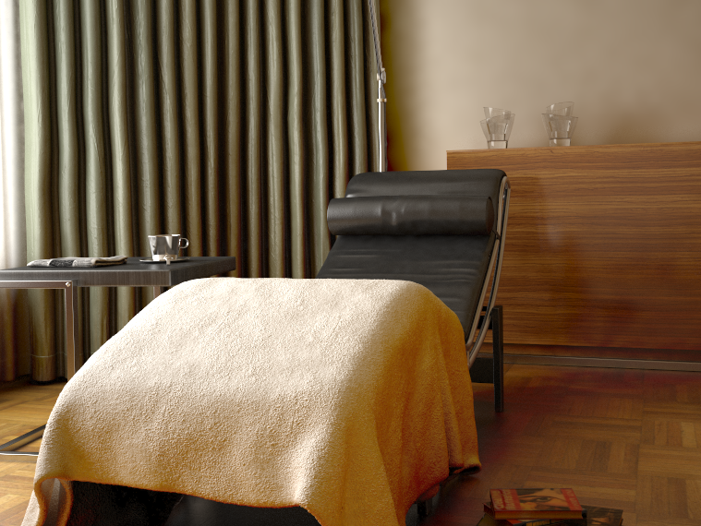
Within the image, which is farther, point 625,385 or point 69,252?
point 69,252

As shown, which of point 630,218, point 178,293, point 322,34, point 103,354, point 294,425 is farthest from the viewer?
point 322,34

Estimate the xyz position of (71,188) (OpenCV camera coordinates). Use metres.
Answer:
(-1.08, -0.29, 3.21)

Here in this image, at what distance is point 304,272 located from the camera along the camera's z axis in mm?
3644

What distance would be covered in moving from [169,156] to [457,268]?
1.40m

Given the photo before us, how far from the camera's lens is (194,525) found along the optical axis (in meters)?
1.80

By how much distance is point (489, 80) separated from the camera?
148 inches

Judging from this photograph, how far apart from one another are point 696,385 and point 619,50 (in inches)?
60.2

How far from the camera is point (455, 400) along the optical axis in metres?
2.01

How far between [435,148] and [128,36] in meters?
1.47

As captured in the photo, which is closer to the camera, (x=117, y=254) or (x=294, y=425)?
(x=294, y=425)

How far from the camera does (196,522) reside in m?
1.82

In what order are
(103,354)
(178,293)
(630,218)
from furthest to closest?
(630,218) > (178,293) > (103,354)

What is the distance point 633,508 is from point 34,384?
93.2 inches

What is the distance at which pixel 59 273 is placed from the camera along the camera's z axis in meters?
2.26

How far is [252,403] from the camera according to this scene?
4.78 feet

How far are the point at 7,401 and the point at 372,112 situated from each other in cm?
192

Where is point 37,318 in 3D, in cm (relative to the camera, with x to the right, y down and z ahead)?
(-120, 21, 322)

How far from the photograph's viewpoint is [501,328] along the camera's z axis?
2645 mm

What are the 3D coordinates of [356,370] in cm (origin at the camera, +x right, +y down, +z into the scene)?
(1, 19, 148)

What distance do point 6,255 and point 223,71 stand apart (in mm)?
1142

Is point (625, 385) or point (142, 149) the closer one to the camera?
point (625, 385)

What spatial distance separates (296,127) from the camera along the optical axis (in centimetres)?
359
